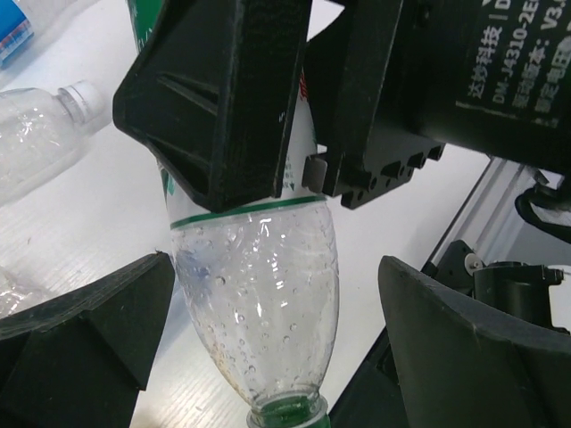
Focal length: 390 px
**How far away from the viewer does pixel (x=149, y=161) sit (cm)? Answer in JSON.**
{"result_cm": 37.1}

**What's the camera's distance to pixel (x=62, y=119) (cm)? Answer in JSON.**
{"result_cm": 32.0}

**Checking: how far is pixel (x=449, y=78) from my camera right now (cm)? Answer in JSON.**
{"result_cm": 8.6}

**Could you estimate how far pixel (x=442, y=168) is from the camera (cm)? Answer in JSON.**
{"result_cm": 51.7}

